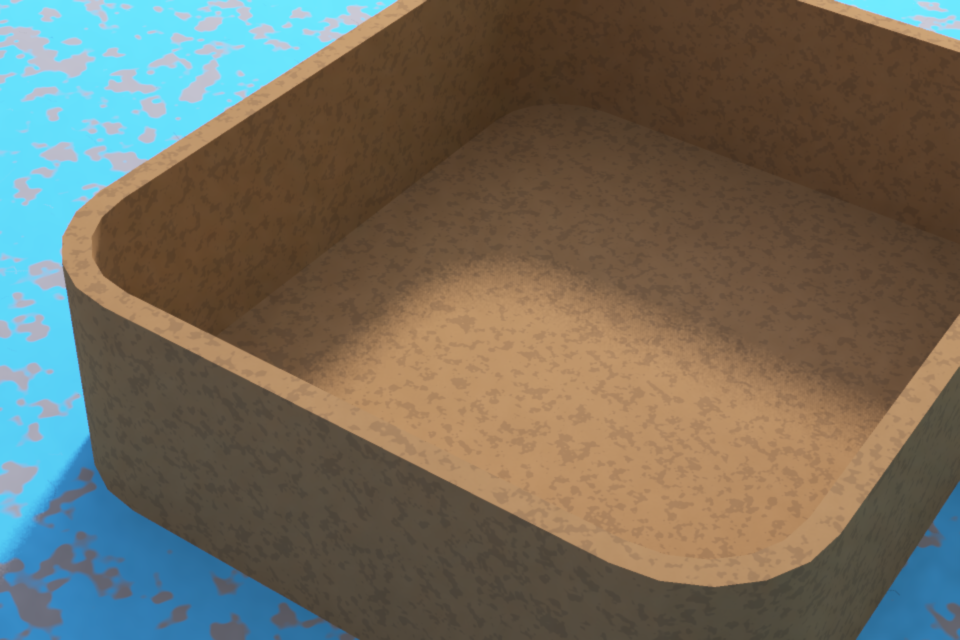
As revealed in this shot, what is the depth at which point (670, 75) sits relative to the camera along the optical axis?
0.568 m

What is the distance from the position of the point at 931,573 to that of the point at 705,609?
0.385 feet

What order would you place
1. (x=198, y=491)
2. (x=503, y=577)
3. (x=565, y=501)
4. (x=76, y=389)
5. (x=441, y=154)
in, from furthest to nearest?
(x=441, y=154) > (x=76, y=389) > (x=565, y=501) > (x=198, y=491) > (x=503, y=577)

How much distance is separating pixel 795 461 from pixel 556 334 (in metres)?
0.083

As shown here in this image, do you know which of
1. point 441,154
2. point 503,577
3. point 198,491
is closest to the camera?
point 503,577

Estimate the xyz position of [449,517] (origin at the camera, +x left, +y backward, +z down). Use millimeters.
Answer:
(7, -357, 43)

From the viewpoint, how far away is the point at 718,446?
0.458 m

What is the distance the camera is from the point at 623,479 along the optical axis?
0.447 meters

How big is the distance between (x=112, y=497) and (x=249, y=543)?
51 millimetres

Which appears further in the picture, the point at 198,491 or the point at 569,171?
the point at 569,171

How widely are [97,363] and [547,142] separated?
0.216 meters

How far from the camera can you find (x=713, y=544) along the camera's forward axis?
429 mm

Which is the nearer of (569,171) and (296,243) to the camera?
(296,243)

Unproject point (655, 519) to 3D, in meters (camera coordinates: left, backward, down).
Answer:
(-0.046, -0.435, 0.053)

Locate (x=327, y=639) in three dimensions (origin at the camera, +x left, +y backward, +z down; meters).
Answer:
(0.037, -0.405, 0.078)

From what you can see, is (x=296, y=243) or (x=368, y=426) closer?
(x=368, y=426)

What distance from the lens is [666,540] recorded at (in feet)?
1.410

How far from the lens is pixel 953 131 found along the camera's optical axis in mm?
516

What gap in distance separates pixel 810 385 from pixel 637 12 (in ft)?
0.507

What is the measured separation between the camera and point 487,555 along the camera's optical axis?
1.170 ft

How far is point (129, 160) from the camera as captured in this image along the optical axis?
565 mm

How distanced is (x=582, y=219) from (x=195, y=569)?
18.7 centimetres

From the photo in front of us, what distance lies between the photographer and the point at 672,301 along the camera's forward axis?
0.508 m
